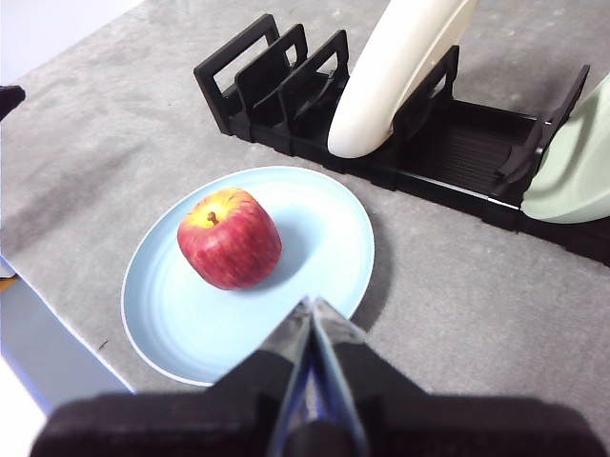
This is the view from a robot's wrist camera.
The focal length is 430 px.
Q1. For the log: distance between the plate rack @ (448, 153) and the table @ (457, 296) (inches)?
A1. Approx. 5.7 in.

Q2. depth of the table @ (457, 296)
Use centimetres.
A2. Approx. 30.4 cm.

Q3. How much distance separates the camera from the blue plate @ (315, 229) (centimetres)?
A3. Approx. 36.0 cm.

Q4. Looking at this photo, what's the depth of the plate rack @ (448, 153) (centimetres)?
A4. Approx. 38.9 cm.

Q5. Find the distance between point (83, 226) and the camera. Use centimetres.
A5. Approx. 43.4 cm.

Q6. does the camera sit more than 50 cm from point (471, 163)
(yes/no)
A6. No.

